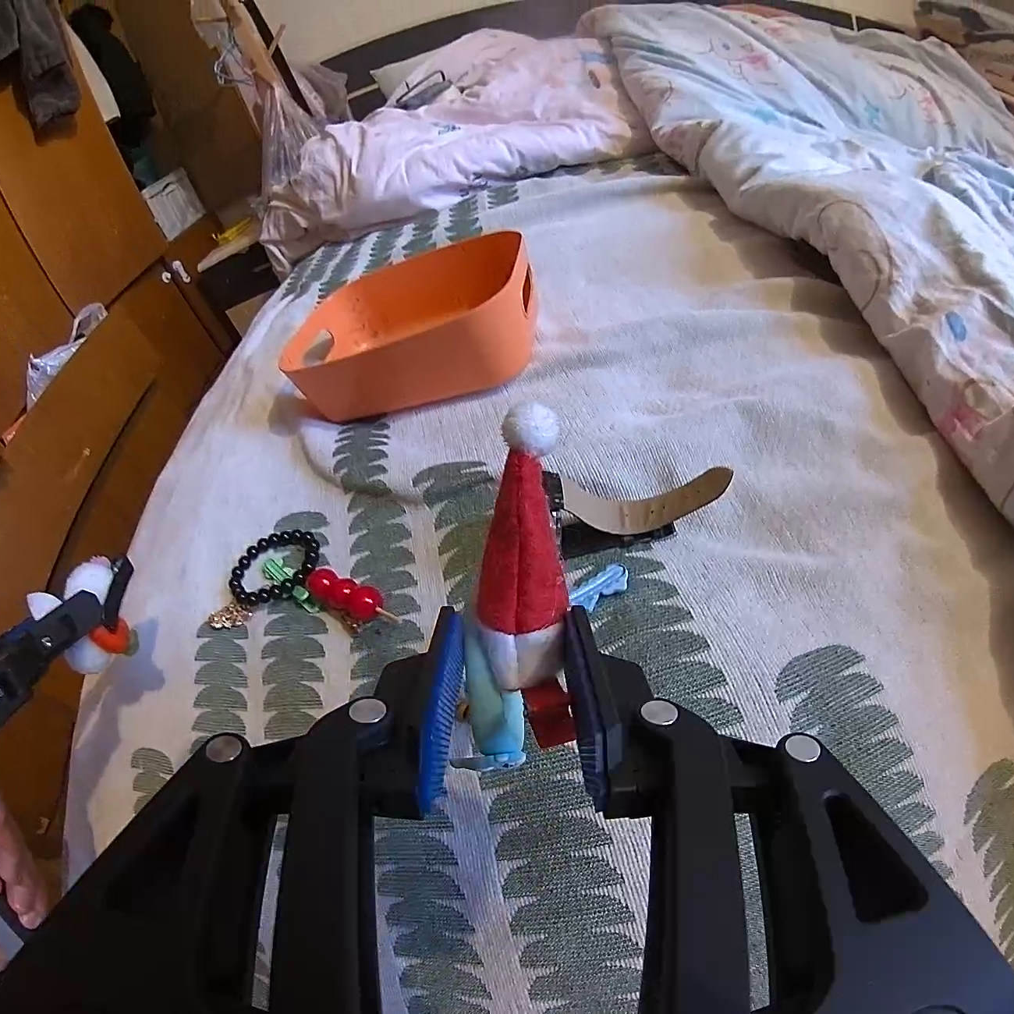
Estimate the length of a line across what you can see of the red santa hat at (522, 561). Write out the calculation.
Physical size ≈ 6.7 cm
Opposite edges: (522, 404), (522, 688)
Apparent size = 688 - 404 = 284 px
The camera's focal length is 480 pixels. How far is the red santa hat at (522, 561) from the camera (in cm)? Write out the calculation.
Distance = focal length · physical size / apparent size = 480 · 6.7 / 284 = 11.3 cm
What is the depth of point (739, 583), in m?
0.199
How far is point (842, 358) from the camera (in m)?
0.260
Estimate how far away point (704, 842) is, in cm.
4.5
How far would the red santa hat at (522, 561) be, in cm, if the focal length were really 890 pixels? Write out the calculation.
Distance = focal length · physical size / apparent size = 890 · 6.7 / 284 = 21.0 cm
